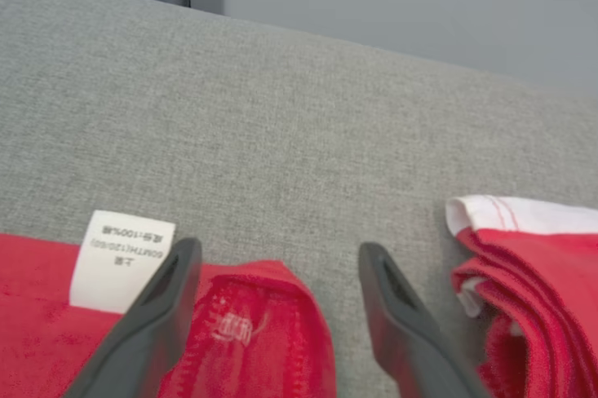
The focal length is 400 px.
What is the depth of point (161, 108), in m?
0.167
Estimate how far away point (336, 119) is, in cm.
17.9
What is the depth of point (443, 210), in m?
0.163
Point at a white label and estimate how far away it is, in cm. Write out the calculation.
Location: (120, 259)
Endpoints: (112, 311), (131, 215)
Span in the image = sqrt((131 - 112)^2 + (311 - 215)^2) = 98 px
Physical span ≈ 3.2 cm
Depth = focal length * physical span / span in the image = 400 * 3.2 / 98 = 13.1 cm
